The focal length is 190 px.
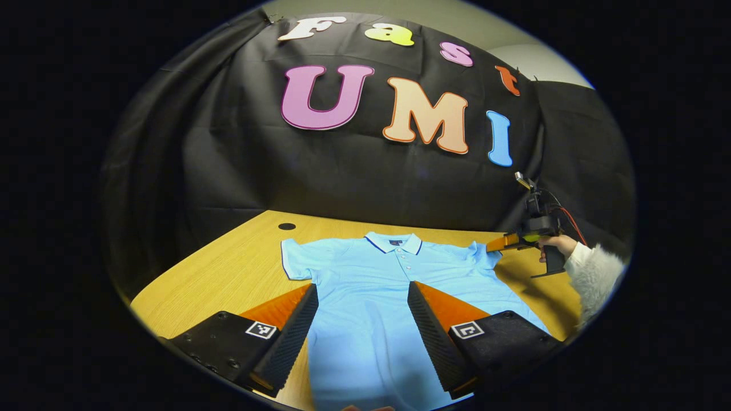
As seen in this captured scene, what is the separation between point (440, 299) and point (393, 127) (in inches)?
22.18

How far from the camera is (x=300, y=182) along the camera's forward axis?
22.83 inches

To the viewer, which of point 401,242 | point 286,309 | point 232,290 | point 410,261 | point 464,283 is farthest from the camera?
point 401,242

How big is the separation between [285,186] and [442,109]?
62.7 centimetres

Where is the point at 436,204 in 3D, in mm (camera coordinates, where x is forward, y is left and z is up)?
(623, -252, 24)

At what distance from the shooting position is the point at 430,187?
1.968ft

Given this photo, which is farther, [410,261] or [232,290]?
[410,261]

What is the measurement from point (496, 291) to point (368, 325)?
10.24 inches

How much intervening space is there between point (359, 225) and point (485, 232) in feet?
1.825

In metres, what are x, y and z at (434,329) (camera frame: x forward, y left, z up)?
(0.075, -0.038, -0.075)

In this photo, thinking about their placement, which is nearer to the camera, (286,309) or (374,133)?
(286,309)

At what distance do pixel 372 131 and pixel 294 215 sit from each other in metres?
0.417

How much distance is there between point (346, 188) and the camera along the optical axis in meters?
0.595

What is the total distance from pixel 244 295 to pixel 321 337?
0.141 metres

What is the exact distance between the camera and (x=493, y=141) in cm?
53.9

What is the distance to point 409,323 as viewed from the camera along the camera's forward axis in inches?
8.06

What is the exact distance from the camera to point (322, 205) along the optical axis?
61.4 centimetres

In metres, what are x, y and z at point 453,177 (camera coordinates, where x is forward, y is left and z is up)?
(0.587, -0.309, 0.135)

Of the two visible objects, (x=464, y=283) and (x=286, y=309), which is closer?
(x=286, y=309)

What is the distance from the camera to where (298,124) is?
1.672 feet

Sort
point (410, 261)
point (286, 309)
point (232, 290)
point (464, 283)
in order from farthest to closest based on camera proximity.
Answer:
point (410, 261)
point (464, 283)
point (232, 290)
point (286, 309)

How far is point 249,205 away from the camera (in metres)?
0.579

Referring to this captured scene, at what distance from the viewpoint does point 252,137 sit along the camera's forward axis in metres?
0.503
